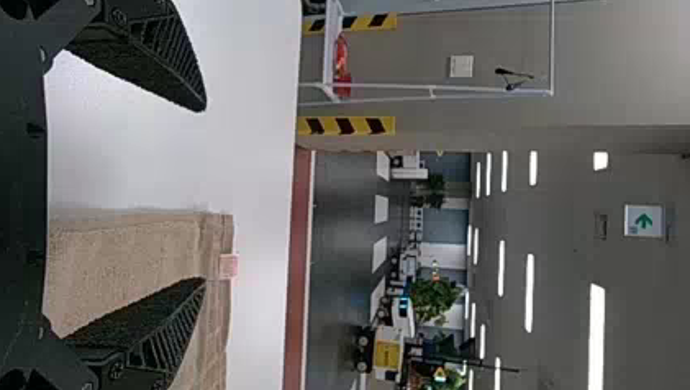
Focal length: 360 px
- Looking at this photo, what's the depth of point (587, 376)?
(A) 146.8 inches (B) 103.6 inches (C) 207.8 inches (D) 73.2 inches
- (A)
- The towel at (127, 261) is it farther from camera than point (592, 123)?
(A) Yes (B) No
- (B)
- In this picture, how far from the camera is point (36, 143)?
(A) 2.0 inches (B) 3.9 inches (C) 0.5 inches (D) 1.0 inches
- (B)
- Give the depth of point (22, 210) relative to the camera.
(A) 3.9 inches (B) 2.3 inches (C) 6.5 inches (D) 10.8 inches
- (A)
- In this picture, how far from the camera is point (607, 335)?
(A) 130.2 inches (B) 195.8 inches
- (A)
